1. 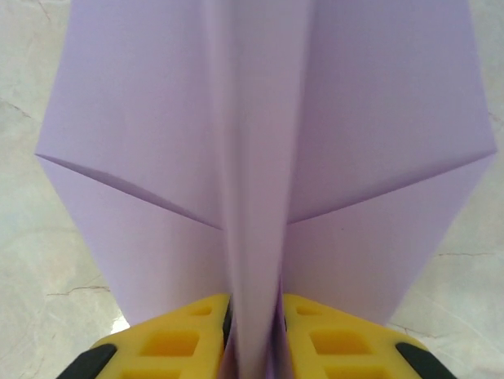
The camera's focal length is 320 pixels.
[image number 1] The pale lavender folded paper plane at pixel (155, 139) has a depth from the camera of 9cm.
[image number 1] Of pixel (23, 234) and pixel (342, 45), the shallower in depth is pixel (342, 45).
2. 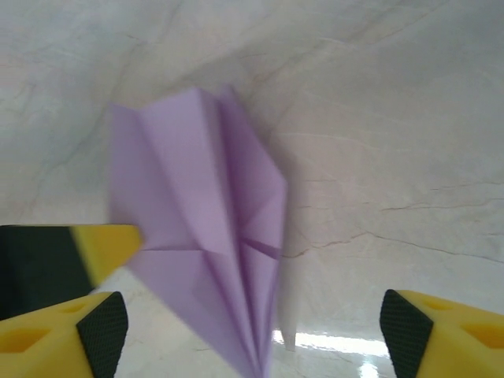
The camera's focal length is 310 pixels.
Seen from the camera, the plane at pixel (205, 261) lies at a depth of 19cm.
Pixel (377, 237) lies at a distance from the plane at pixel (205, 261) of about 10cm.
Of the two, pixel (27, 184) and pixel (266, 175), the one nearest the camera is pixel (266, 175).
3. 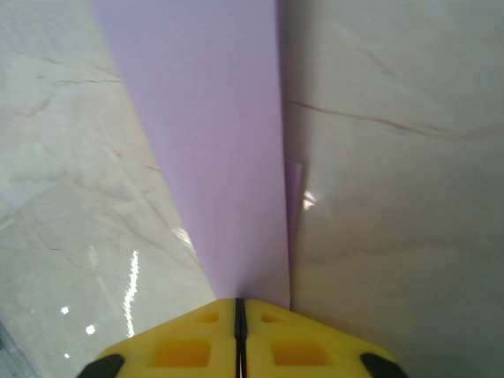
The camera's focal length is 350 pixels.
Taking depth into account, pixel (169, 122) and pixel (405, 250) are 6cm apart.
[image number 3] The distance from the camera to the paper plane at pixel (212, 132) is 8cm.
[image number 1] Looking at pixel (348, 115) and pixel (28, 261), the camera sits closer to pixel (348, 115).
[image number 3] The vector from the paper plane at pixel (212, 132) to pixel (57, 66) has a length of 7cm.
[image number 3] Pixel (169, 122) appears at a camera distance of 9cm.
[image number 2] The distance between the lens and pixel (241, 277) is 19cm.
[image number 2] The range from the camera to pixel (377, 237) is 18cm.
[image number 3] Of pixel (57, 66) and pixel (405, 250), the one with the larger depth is pixel (57, 66).
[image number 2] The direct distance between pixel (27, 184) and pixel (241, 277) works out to 38cm.
